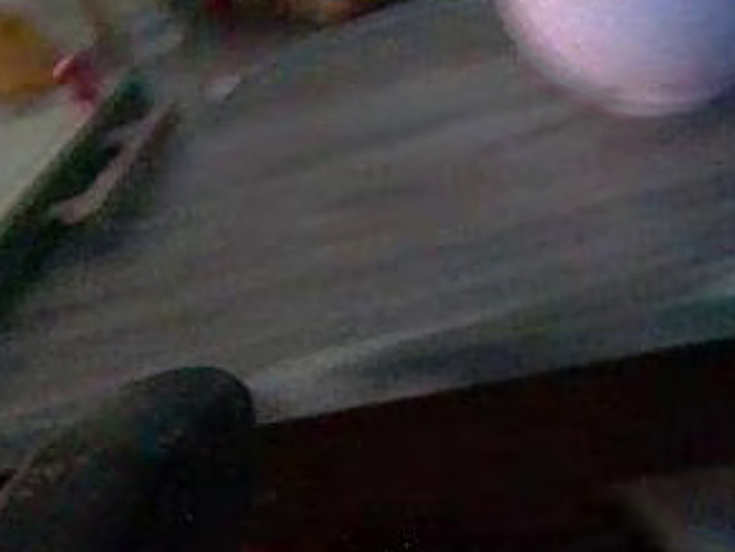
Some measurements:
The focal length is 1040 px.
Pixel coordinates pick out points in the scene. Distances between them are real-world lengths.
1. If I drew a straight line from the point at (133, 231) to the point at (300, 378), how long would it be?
17.3 cm
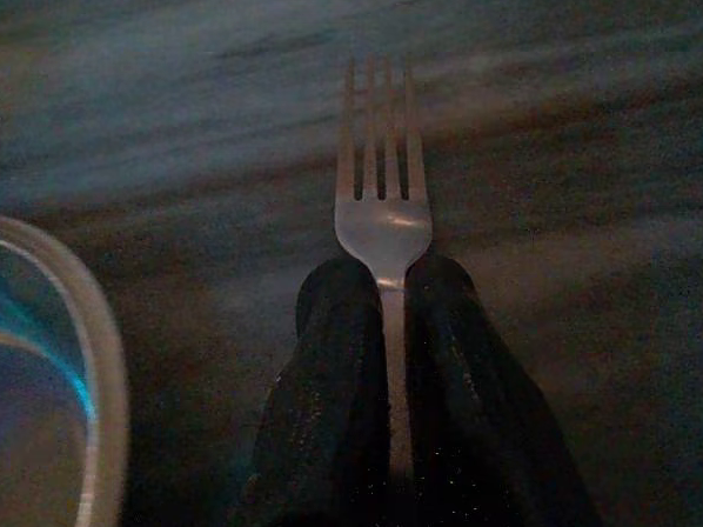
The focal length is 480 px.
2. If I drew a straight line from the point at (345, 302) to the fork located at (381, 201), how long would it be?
4.6 cm
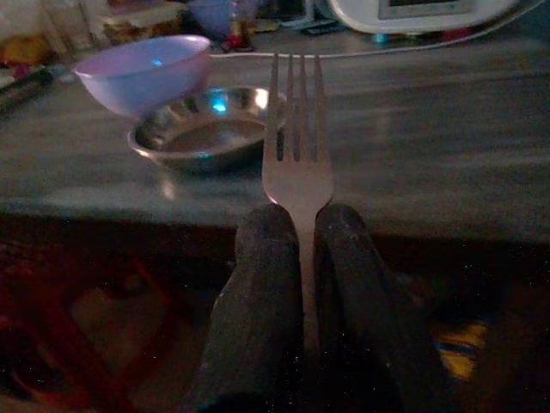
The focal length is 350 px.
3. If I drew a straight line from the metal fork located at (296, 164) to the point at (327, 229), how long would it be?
4.0 cm
